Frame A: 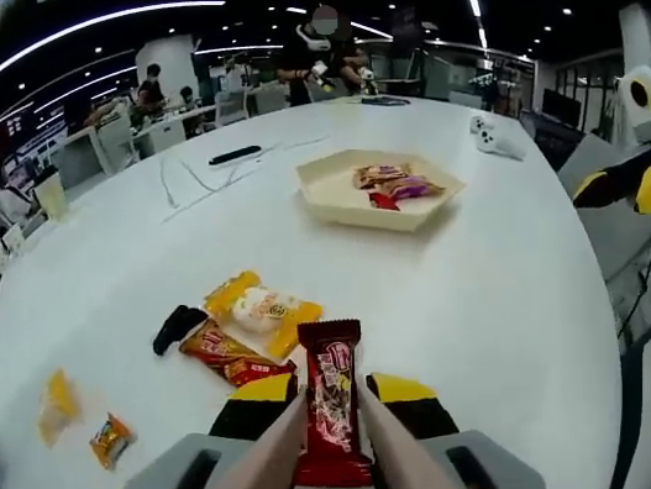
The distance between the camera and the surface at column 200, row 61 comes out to 2927 mm.
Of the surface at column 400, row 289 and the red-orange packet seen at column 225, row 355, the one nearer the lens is the red-orange packet seen at column 225, row 355.
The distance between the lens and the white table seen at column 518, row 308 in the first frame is 172 mm.
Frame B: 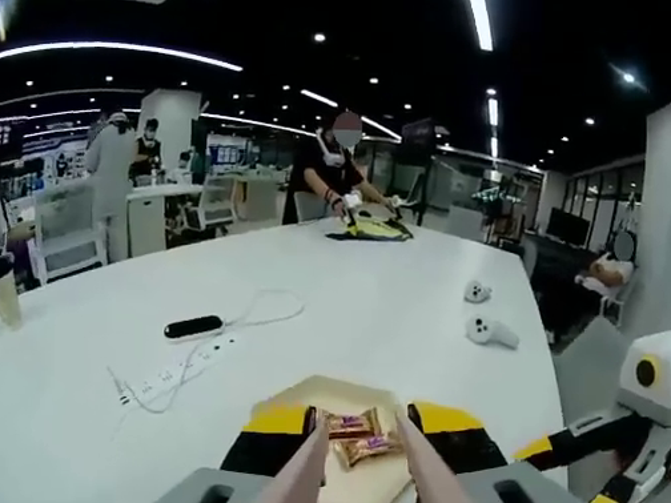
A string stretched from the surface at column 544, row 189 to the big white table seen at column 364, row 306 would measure 5911 mm.
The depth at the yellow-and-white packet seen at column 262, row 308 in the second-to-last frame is 182 mm.
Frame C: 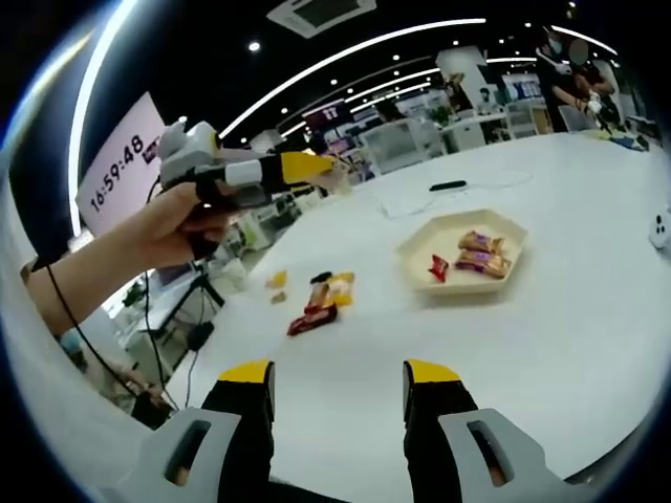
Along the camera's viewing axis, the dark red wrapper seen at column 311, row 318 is 351 mm out.
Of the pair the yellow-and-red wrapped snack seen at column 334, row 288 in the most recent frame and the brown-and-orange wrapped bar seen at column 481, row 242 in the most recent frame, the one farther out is the yellow-and-red wrapped snack.
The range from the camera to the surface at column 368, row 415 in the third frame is 185 mm.
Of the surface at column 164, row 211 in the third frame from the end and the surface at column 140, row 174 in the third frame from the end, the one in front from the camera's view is the surface at column 164, row 211 in the third frame from the end.
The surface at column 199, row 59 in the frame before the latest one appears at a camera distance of 2806 mm.
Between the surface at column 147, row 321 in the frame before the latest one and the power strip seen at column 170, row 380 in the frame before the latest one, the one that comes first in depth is the power strip seen at column 170, row 380 in the frame before the latest one.
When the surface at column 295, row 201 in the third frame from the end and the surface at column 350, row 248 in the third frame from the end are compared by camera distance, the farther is the surface at column 295, row 201 in the third frame from the end.
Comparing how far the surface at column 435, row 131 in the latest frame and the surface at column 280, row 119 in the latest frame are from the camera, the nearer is the surface at column 435, row 131 in the latest frame.
